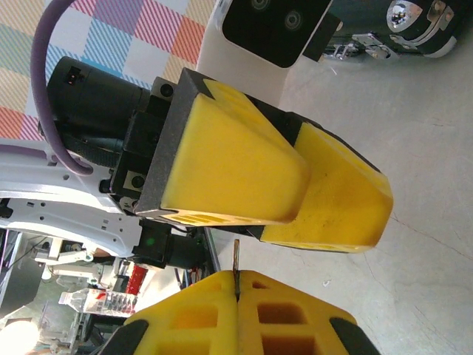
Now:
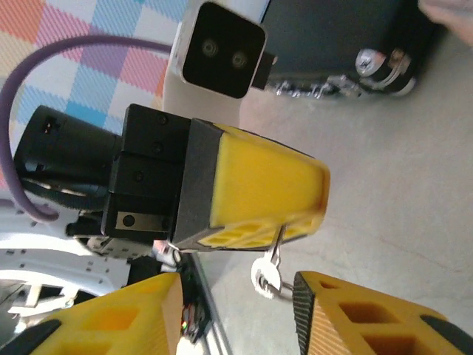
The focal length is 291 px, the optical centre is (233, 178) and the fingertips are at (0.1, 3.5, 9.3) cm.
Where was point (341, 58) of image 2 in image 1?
[370, 9]
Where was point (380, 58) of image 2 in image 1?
[416, 10]
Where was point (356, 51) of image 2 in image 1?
[388, 1]
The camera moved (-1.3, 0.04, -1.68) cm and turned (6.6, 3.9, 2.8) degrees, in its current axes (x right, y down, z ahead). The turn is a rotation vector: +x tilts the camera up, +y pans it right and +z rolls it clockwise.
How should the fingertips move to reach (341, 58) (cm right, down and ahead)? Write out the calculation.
Same point in image 1: (370, 9)
Lens distortion: small
Corrected for the turn = (370, 9) rotated by (-6.6, -3.9, -2.8) degrees = (333, 50)
Shift in x = 333 - 341 = -8 px, too small to triangulate
Depth: about 26.7 cm
Right of the camera = (x - centre x) * depth / focal length = (341 - 233) * 26.7 / 291 = 9.9 cm
Down from the camera = (y - centre y) * depth / focal length = (58 - 178) * 26.7 / 291 = -11.0 cm
From the fingertips = (right, down, depth) - fingertips = (9.9, -11.0, 26.7) - (0.1, 3.5, 9.3) = (9.8, -14.5, 17.4) cm
Is that point where the fingertips would close? no
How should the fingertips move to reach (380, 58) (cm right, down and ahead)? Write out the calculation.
Same point in image 1: (416, 10)
Lens distortion: small
Corrected for the turn = (416, 10) rotated by (-6.6, -3.9, -2.8) degrees = (373, 50)
Shift in y = 50 - 58 = -8 px, too small to triangulate
Depth: about 23.5 cm
Right of the camera: about 12.1 cm
Down from the camera: about -9.8 cm
From the fingertips = (right, down, depth) - fingertips = (12.1, -9.8, 23.5) - (0.1, 3.5, 9.3) = (12.0, -13.3, 14.2) cm
Is that point where the fingertips would close? no
